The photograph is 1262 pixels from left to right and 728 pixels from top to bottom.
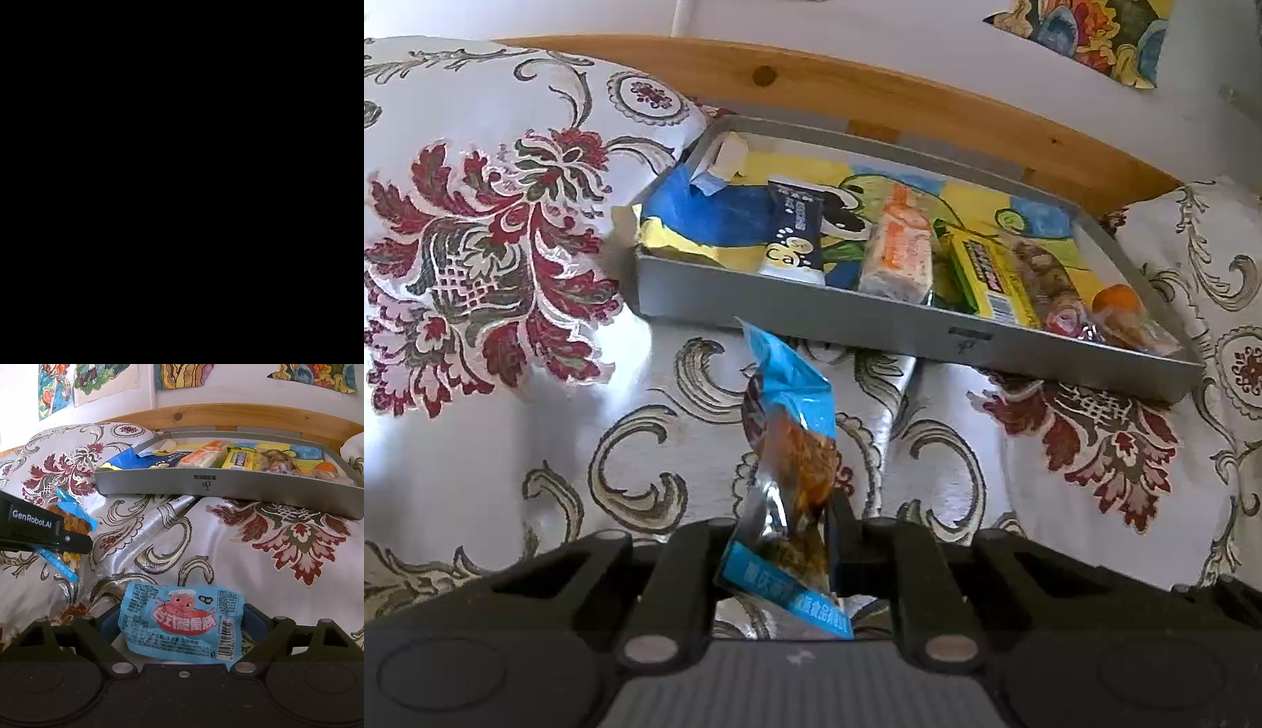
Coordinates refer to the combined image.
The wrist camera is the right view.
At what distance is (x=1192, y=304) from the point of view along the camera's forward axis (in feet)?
1.025

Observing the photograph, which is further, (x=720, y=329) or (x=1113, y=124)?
(x=1113, y=124)

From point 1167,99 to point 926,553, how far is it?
66.5cm

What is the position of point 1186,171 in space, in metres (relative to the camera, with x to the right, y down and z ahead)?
(0.490, -0.257, 0.505)

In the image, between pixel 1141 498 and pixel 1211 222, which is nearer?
pixel 1141 498

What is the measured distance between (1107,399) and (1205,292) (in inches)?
7.44

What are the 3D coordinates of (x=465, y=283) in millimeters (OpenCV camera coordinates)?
(-161, -39, 196)

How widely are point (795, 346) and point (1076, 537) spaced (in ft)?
0.573

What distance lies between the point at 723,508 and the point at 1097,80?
0.586 metres

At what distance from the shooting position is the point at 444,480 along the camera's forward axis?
0.153 meters

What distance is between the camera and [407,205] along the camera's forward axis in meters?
0.186

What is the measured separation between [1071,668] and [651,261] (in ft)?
0.738

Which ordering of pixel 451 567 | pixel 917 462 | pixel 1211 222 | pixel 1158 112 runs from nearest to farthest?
pixel 451 567 → pixel 917 462 → pixel 1211 222 → pixel 1158 112

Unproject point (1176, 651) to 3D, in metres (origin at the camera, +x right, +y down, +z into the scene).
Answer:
(0.049, 0.038, 0.048)

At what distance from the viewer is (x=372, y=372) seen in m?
0.148

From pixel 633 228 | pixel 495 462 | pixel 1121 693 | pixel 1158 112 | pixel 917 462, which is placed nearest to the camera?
pixel 1121 693

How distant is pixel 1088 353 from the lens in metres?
0.253

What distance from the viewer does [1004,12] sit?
415 millimetres

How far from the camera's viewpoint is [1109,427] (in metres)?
0.246

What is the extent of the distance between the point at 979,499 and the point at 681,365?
0.156 metres

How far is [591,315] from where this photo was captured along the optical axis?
0.747ft

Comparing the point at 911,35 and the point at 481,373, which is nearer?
the point at 481,373

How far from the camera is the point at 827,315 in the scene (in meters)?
0.246
